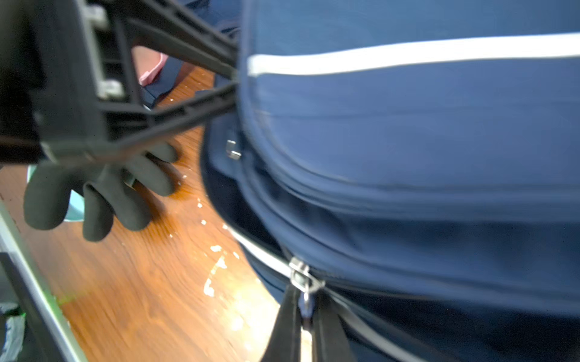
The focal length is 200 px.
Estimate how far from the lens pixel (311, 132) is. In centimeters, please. Roughly 7.2 cm from the viewpoint.
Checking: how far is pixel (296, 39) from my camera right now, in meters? Close to 0.088 m.
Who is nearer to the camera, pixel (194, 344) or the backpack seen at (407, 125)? The backpack seen at (407, 125).
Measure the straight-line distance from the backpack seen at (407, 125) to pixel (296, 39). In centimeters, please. Close to 5.8 cm.
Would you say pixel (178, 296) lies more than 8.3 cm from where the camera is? yes
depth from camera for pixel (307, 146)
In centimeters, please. Around 7.1 cm.
